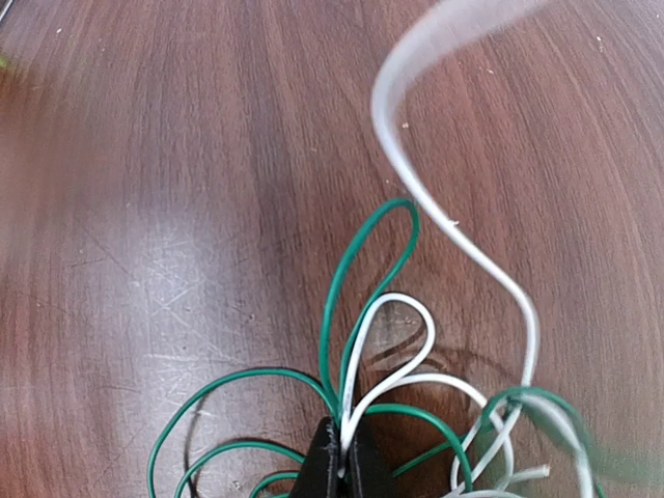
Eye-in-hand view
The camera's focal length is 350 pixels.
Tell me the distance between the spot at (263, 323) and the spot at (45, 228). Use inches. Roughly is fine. 4 in
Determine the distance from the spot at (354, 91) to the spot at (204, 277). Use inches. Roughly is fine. 3 in
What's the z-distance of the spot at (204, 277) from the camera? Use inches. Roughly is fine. 4 in
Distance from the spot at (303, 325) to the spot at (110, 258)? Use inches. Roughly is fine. 3 in
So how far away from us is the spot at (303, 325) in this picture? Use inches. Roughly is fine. 4 in
